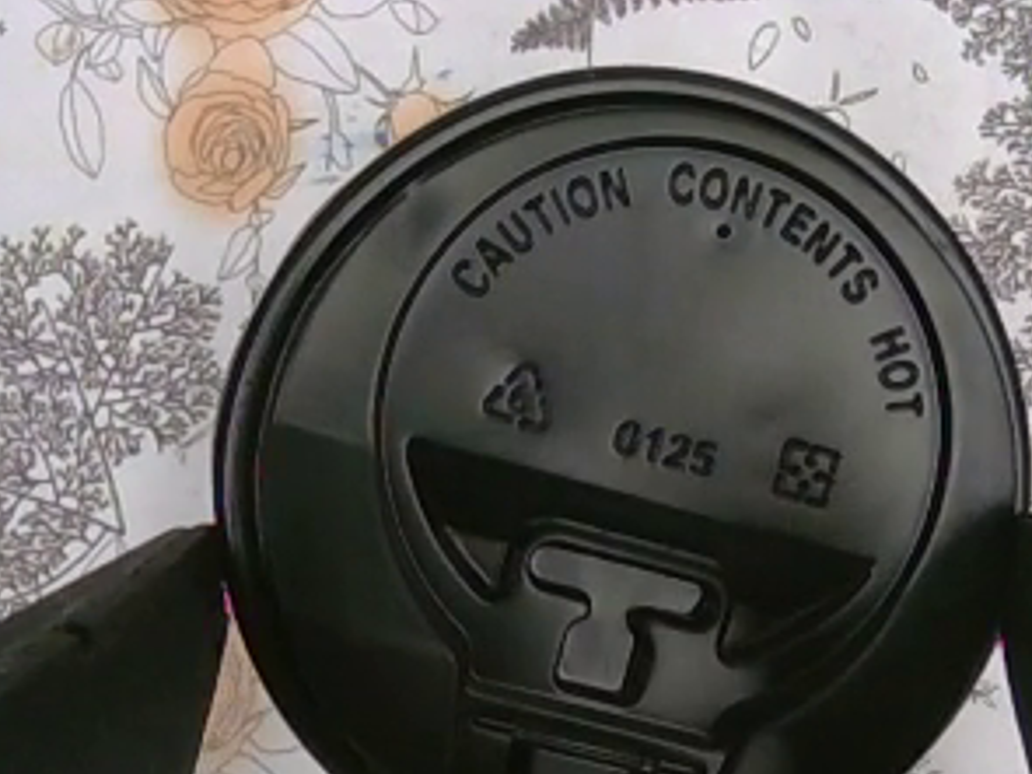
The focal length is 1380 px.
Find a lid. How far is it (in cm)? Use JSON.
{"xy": [627, 429], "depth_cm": 14.2}
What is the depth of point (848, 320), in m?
0.146
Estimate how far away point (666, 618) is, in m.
0.142
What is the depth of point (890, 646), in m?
0.144
